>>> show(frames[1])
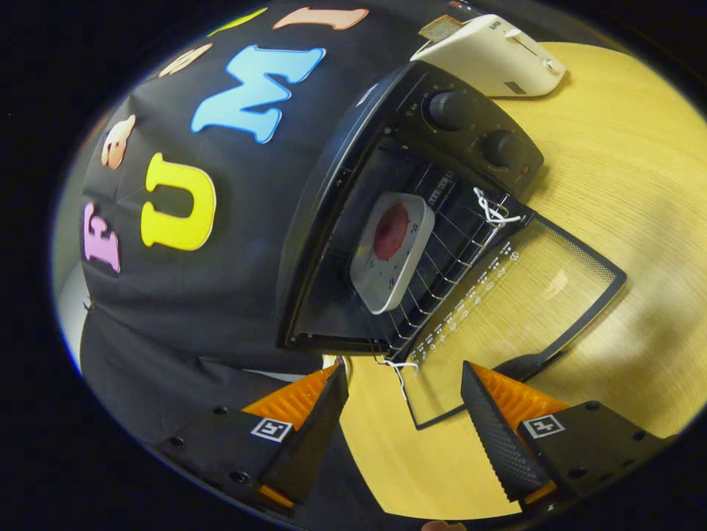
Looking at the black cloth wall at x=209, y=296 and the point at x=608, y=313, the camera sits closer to the point at x=608, y=313.
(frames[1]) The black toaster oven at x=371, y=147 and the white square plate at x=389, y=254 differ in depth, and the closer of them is the black toaster oven.
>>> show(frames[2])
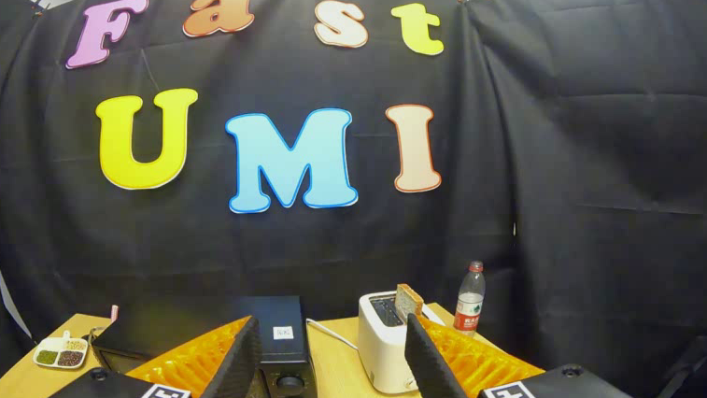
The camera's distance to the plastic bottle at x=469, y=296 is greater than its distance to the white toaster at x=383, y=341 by 7.7 inches.
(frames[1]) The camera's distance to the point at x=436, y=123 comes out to 5.3 inches.
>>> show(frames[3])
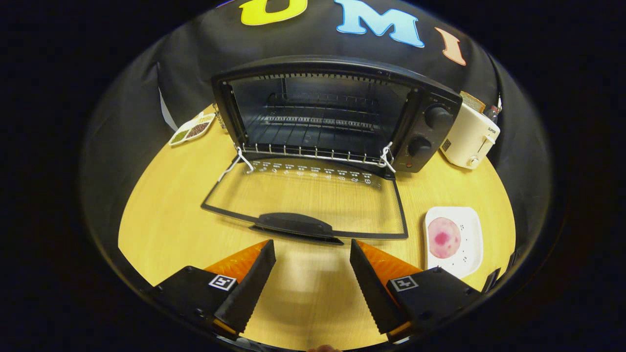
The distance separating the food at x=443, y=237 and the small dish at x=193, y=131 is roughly 25.7 inches.
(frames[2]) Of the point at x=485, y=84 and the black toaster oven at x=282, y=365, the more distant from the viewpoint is the point at x=485, y=84.
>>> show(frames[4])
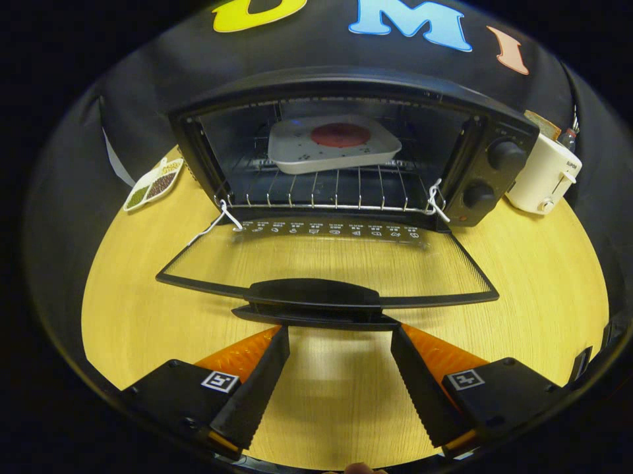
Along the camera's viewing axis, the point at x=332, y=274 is 8.7 inches out.
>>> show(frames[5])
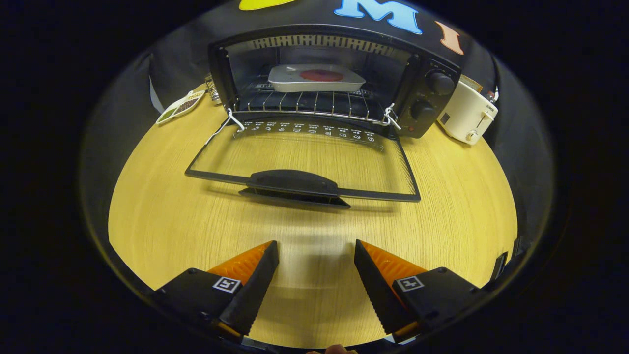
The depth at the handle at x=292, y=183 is 5.9 inches.
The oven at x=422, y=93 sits 6.0 inches from the camera.
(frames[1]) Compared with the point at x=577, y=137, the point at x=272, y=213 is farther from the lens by 20.5 inches.
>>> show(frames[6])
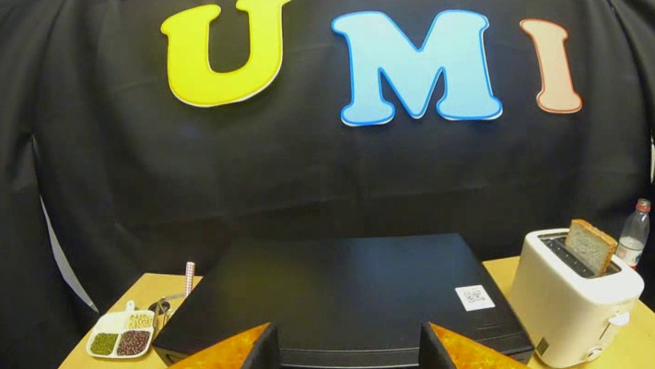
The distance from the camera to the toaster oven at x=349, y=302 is 10.2 inches.
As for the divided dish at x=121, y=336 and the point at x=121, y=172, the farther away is the point at x=121, y=172.
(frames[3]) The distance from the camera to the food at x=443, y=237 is 7.3 inches.
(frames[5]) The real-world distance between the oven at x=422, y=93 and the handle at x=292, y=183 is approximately 8.7 inches.
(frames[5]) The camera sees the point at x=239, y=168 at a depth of 7.9 inches.
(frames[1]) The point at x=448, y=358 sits 10.0 inches from the camera.
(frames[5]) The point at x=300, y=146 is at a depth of 9.0 inches.
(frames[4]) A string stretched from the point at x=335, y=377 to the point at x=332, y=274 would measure 4.8 inches.
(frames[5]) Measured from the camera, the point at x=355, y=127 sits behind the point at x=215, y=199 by 1.2 inches.
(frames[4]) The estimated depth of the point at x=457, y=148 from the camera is 6.2 inches.
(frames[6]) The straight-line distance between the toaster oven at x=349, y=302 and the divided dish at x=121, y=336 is 18.8 inches.
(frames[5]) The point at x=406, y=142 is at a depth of 10.3 inches.
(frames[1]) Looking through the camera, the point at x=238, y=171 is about 23.0 inches away.
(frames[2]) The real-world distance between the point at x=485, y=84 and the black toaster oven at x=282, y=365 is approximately 46.7 inches.
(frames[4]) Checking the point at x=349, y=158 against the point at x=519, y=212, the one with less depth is the point at x=349, y=158.
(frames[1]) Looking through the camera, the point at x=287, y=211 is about 26.2 inches away.
